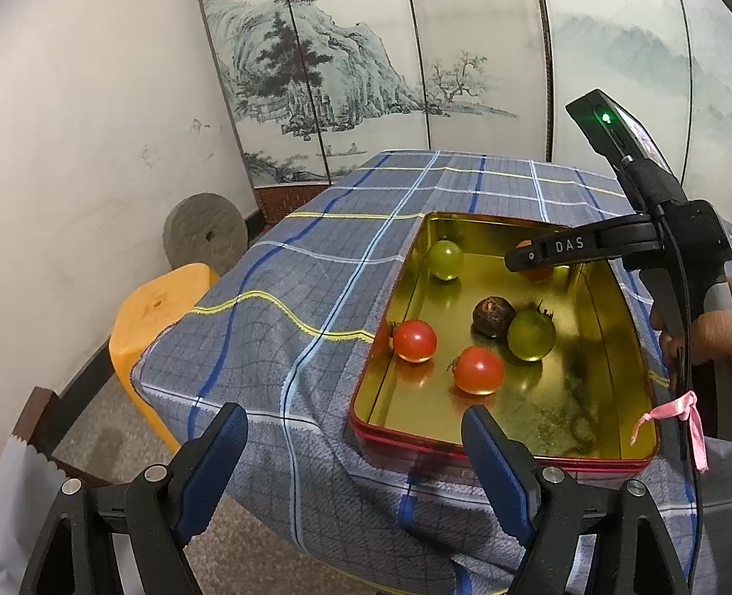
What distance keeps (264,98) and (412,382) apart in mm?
1547

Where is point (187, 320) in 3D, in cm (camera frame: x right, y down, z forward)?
(-19.5, 2.2, 31.3)

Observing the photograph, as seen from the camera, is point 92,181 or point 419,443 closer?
point 419,443

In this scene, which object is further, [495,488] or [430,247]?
[430,247]

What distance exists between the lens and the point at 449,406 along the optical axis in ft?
0.663

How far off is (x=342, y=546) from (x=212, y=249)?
157.9 cm

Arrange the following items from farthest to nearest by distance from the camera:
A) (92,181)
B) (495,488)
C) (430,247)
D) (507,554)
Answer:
(92,181) > (430,247) > (507,554) > (495,488)

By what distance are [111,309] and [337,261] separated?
134.2cm

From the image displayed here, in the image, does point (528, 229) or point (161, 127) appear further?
point (161, 127)

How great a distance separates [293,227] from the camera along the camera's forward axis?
43.2 centimetres

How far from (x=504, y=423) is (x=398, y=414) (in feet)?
0.235

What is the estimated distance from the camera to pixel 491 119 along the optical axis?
0.910m

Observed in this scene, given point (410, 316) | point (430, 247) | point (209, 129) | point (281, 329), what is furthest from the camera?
point (209, 129)

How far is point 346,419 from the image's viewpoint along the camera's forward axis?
0.667 ft

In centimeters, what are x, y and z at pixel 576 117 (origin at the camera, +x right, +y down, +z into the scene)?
(12.3, -10.7, 13.6)

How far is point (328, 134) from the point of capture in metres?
1.311

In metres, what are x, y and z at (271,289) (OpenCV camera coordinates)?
(-0.087, -0.008, 0.287)

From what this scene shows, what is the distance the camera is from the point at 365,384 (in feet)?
0.576

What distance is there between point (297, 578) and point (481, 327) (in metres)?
0.733

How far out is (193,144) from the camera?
133.5 centimetres

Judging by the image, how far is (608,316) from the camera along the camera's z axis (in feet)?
0.685

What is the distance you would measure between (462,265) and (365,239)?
0.136m

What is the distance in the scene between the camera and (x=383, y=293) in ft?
0.993
